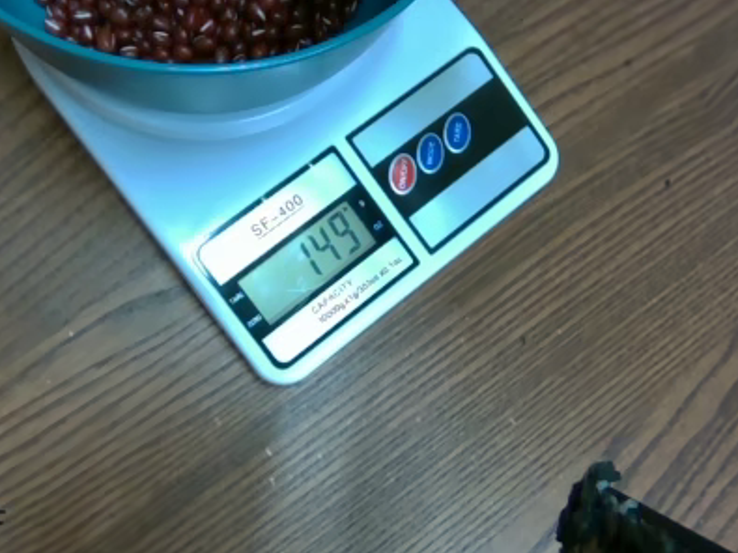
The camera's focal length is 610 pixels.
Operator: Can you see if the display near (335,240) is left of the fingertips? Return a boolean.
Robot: False
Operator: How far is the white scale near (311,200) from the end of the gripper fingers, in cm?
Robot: 15.0 cm.
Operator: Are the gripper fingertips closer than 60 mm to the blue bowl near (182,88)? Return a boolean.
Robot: False
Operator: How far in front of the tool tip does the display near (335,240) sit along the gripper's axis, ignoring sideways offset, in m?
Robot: 0.143 m.
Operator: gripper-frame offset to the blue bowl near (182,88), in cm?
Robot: Left by 2.7 cm / up by 5.1 cm / forward by 9.6 cm.
